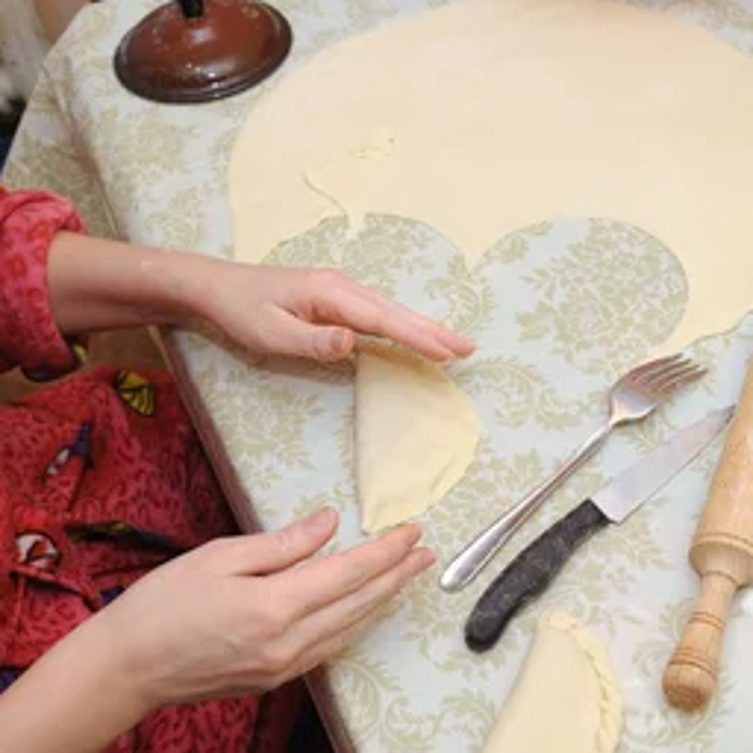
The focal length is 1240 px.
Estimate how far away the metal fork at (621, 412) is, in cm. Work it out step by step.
Opposite edges: (439, 578), (689, 356)
True size ≈ 20.4 cm
Size in the image = sqrt((689 - 439)^2 + (578 - 356)^2) = 334 px
Distance = focal length * true size / size in the image = 1240 * 20.4 / 334 = 75.7 cm
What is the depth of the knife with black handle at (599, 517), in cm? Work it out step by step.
Opposite edges: (466, 647), (727, 407)
True size ≈ 20.0 cm
Size in the image = sqrt((727 - 466)^2 + (647 - 407)^2) = 355 px
Distance = focal length * true size / size in the image = 1240 * 20.0 / 355 = 69.9 cm
